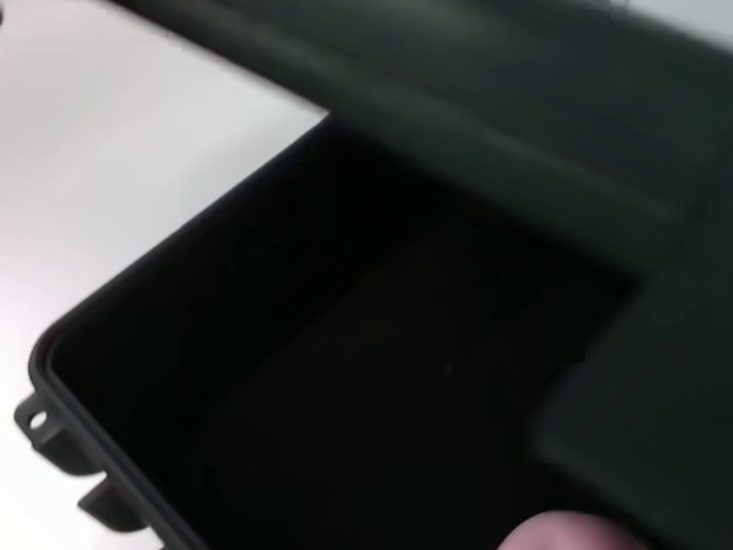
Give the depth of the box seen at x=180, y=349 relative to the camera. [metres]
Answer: 0.365
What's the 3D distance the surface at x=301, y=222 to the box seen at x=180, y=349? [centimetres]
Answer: 6.6
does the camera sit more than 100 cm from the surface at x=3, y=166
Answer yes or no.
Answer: No.
